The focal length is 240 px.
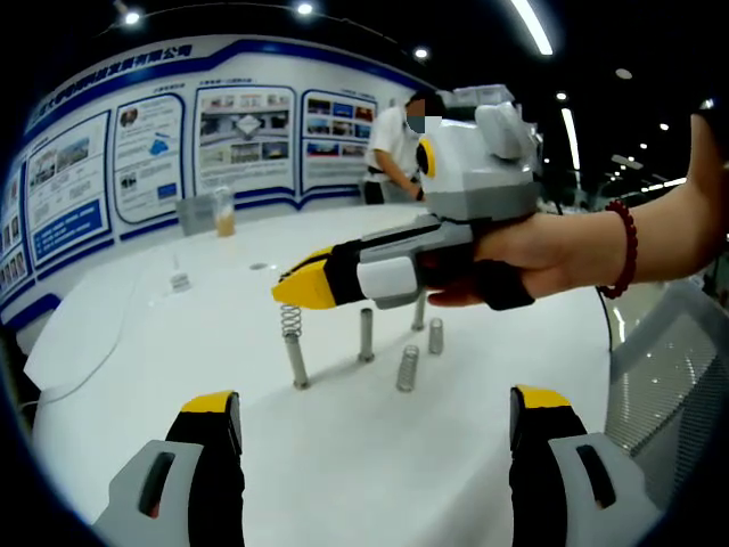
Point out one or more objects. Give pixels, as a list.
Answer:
- spring (291, 320)

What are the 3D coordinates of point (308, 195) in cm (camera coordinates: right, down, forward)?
(-62.7, -84.3, 227.4)

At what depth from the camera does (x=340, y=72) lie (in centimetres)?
186.5

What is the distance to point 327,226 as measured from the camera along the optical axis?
32.17 inches

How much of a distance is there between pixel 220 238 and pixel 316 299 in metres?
0.764

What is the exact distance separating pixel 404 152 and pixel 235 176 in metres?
1.429

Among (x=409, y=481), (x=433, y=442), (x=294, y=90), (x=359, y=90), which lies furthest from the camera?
(x=359, y=90)

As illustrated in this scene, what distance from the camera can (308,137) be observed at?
2011 millimetres

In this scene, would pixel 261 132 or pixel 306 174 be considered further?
pixel 306 174

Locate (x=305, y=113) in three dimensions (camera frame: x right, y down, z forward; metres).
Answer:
(-0.624, -1.603, 1.876)

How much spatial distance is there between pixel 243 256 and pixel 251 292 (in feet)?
0.694

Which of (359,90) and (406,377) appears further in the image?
(359,90)

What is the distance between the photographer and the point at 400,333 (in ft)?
0.924

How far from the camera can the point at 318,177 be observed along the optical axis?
2266 millimetres

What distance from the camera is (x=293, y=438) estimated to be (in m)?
0.150

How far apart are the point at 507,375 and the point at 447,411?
3.28 inches

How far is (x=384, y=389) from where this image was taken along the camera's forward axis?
0.203 m

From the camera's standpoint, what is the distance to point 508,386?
192 millimetres
